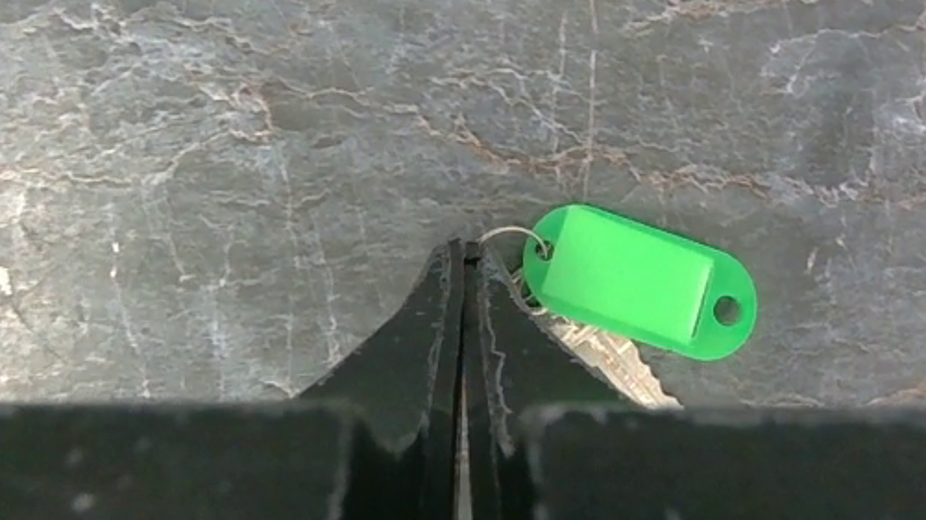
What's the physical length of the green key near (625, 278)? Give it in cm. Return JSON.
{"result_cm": 4.9}
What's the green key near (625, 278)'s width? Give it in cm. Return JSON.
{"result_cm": 2.1}
